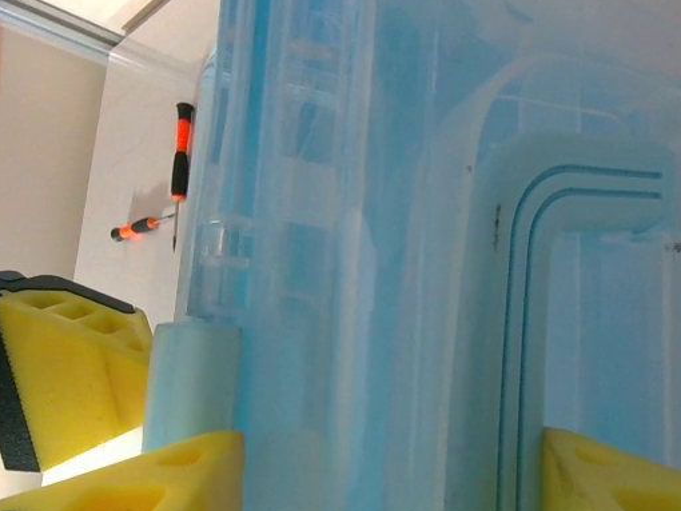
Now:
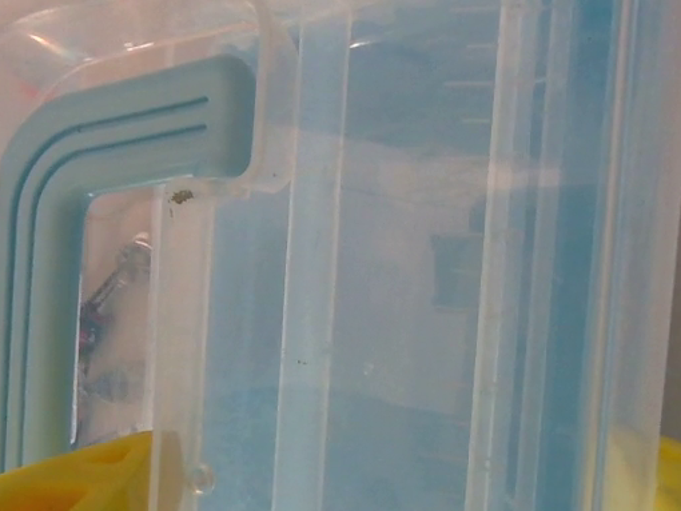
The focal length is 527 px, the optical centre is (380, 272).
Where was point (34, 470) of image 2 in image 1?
on the gripper
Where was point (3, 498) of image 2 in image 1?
on the gripper
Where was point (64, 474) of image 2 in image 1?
on the gripper
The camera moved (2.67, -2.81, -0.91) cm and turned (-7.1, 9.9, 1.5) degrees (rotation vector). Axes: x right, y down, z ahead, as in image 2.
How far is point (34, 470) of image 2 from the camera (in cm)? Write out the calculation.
Same point in image 1: it moves with the camera, so can't triangulate
Depth by eye ≈ 7.6 cm
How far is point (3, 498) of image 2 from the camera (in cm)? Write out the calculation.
Same point in image 1: it moves with the camera, so can't triangulate
Depth by eye ≈ 7.1 cm
